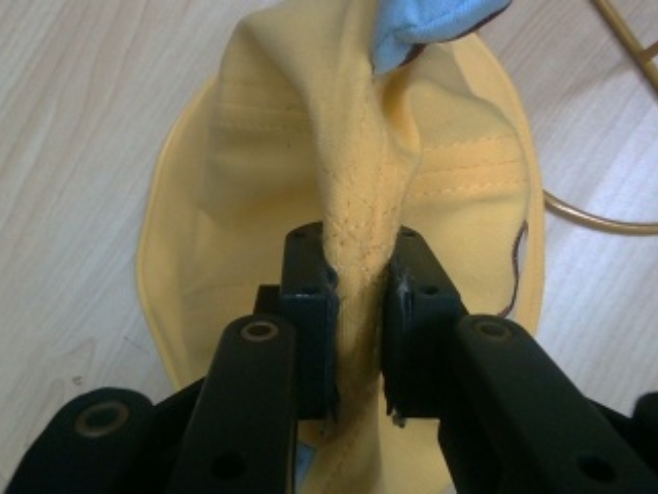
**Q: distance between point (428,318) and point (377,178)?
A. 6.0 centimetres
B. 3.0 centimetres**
B

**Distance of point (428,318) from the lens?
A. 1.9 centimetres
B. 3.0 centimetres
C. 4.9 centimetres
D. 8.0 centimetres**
D

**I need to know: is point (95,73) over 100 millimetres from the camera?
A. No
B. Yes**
B

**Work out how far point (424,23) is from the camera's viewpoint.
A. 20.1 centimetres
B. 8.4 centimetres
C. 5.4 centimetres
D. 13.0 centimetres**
B

